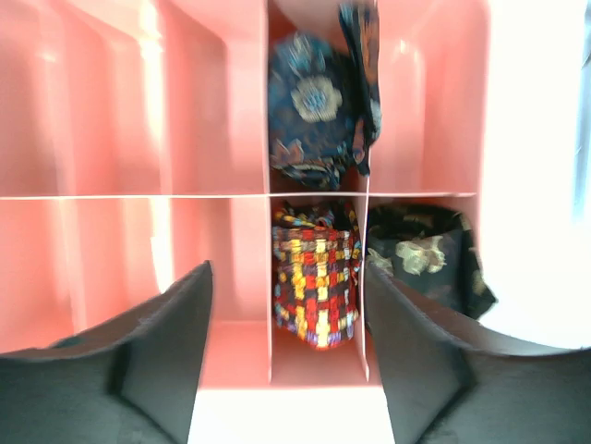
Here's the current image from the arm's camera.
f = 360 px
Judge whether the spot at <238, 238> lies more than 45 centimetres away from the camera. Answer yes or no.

No

